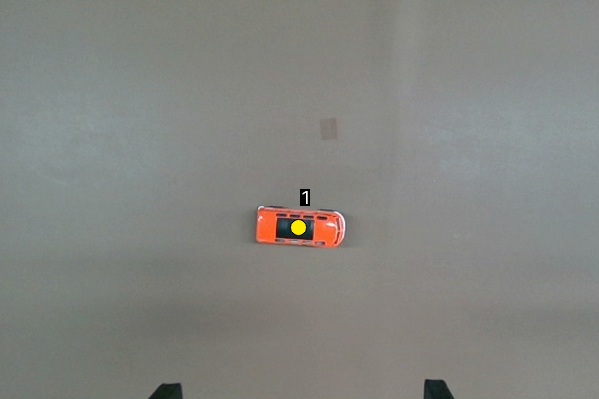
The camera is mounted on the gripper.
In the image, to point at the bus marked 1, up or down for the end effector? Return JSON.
{"value": "up"}
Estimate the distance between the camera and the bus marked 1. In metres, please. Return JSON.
{"value_m": 0.548}
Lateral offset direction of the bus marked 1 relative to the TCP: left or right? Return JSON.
{"value": "left"}
